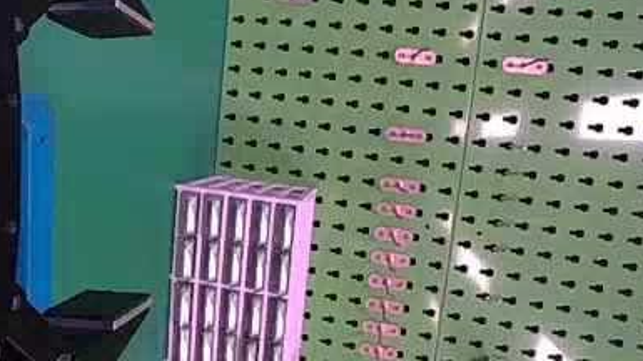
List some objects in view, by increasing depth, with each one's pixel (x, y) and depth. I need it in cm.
1. blue plastic part: [34, 266]; 25.5 cm
2. pink drawer organizer: [241, 259]; 60.0 cm
3. pink pegboard hook: [526, 66]; 65.6 cm
4. pink pegboard hook: [406, 55]; 68.1 cm
5. pink pegboard hook: [396, 134]; 70.0 cm
6. pink pegboard hook: [389, 184]; 71.0 cm
7. pink pegboard hook: [391, 209]; 71.1 cm
8. pink pegboard hook: [401, 238]; 71.1 cm
9. pink pegboard hook: [396, 261]; 71.6 cm
10. pink pegboard hook: [389, 283]; 72.2 cm
11. pink pegboard hook: [376, 305]; 72.9 cm
12. pink pegboard hook: [376, 328]; 73.3 cm

